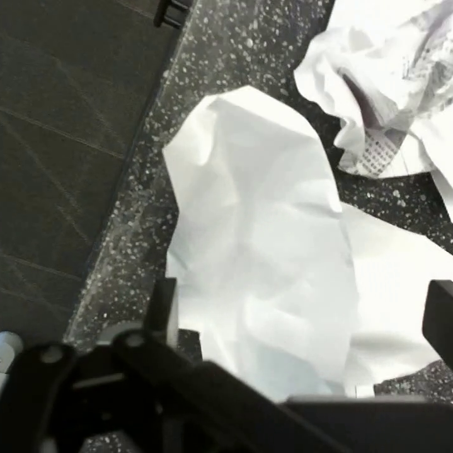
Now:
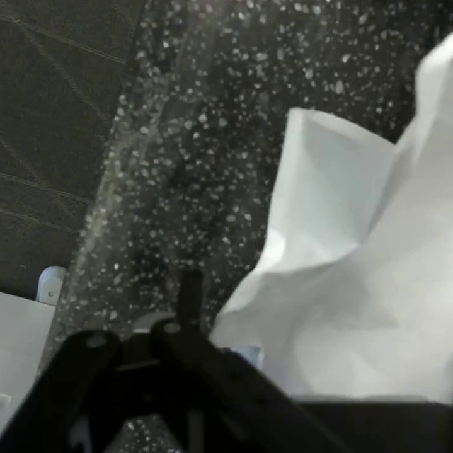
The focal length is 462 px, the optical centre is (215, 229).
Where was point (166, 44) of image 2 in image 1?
[147, 171]
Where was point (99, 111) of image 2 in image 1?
[60, 185]
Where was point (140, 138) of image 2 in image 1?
[127, 229]
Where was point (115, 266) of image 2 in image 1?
[104, 315]
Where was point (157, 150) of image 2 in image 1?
[138, 236]
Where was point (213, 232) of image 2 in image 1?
hidden
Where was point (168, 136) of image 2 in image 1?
[146, 227]
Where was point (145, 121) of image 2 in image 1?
[131, 218]
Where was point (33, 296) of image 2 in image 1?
out of view
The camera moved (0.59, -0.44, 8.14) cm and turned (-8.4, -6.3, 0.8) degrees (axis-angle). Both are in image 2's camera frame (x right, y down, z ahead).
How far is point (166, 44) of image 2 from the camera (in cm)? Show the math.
Same point in image 1: (147, 171)
Lens distortion: small
With the camera's turn undone = (147, 171) rotated by (8.4, 6.3, -0.8) degrees = (196, 102)
Disparity in y = 102 - 44 = 58 px
Pixels from centre = 102 - 229 = -127 px
Depth = (focal length · move down - pixels from centre · move ahead) / disparity = (462 · (-0.44) - (-127) · 8.14) / 58 = (-203.28 - (-1033.78)) / 58 = 830.5 / 58 = 14.3 cm
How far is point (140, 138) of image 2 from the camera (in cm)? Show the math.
Same point in image 1: (127, 229)
Lens distortion: small
With the camera's turn undone = (127, 229) rotated by (8.4, 6.3, -0.8) degrees = (178, 162)
Disparity in x = 178 - 140 = 38 px
Pixels from centre = 178 - 215 = -37 px
Depth = (focal length · move right - pixels from centre · move ahead) / disparity = (462 · 0.59 - (-37) · 8.14) / 38 = (272.58 - (-301.18)) / 38 = 573.76 / 38 = 15.1 cm
